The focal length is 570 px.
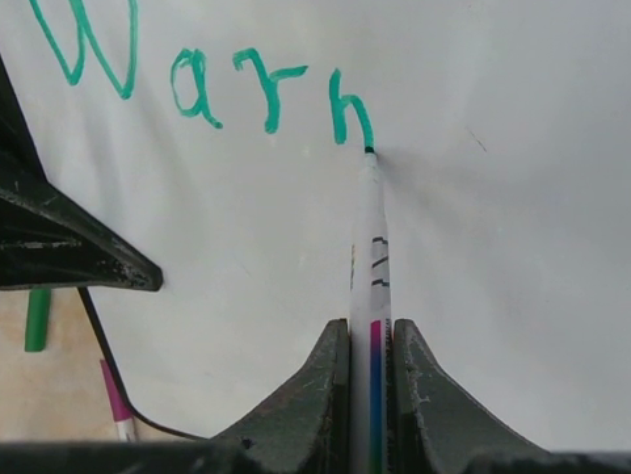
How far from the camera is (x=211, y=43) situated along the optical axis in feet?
0.600

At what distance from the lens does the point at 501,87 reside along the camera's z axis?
164 mm

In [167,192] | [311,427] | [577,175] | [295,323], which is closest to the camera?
[311,427]

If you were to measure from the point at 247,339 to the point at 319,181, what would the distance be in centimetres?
10.6

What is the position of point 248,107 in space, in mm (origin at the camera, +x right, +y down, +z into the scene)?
(-21, -43, 193)

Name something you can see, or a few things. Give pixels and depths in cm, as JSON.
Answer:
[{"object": "marker", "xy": [374, 242], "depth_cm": 15.5}]

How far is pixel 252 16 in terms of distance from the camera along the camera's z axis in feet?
0.572

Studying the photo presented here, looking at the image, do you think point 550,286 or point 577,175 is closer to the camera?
point 577,175

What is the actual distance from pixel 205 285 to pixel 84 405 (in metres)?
0.192

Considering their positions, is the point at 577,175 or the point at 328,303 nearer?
the point at 577,175

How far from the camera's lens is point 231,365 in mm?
299

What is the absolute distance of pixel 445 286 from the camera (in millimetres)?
220

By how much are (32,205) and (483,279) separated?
18.1cm

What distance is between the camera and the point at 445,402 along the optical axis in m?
0.086

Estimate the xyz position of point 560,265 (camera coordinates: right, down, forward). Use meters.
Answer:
(0.088, 0.010, 0.194)

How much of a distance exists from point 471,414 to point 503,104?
4.52 inches

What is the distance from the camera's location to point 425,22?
162 millimetres

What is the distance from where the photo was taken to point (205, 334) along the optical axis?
0.287m
